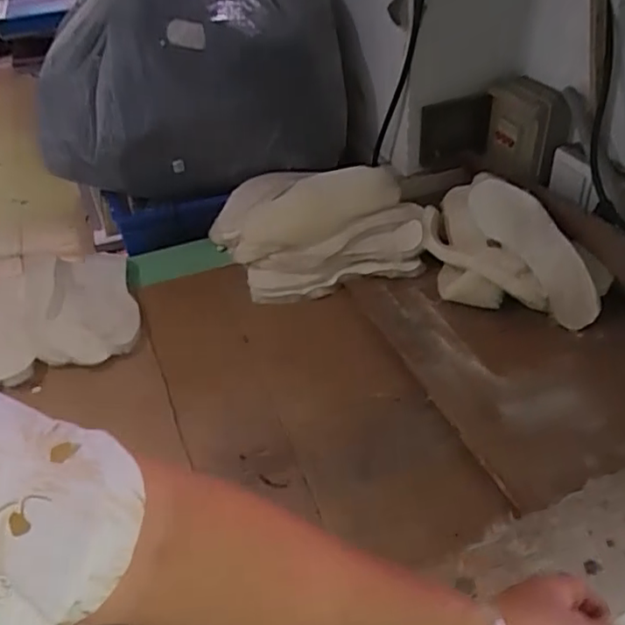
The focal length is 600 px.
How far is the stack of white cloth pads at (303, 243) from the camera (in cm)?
102.2
